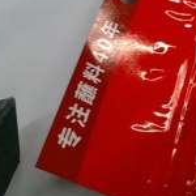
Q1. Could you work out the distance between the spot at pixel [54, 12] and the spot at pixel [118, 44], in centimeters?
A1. Approx. 3.8 cm.

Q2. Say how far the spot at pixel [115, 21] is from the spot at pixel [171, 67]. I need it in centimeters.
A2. Approx. 3.0 cm.

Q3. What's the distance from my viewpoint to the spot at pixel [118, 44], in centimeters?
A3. Approx. 11.6 cm.

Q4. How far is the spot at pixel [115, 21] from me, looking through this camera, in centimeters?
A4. Approx. 12.0 cm.

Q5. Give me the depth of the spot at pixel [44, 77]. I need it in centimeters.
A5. Approx. 12.0 cm.

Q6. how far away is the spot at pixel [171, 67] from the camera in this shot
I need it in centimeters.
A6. Approx. 11.5 cm.

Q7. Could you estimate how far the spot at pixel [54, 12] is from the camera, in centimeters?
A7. Approx. 13.2 cm.

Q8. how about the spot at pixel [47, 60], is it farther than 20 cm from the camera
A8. Nope.

